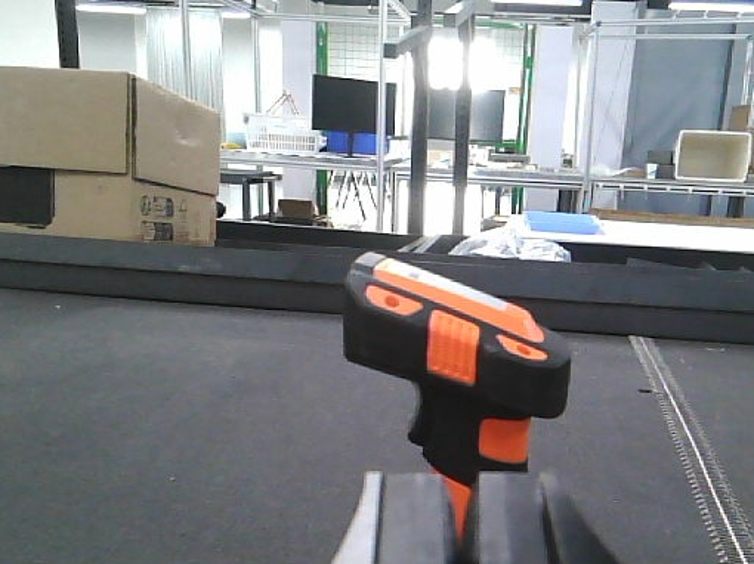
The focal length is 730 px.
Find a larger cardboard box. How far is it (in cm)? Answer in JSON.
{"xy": [99, 154], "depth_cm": 98.4}
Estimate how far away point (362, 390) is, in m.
0.689
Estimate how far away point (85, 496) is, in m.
0.476
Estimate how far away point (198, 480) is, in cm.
50.2
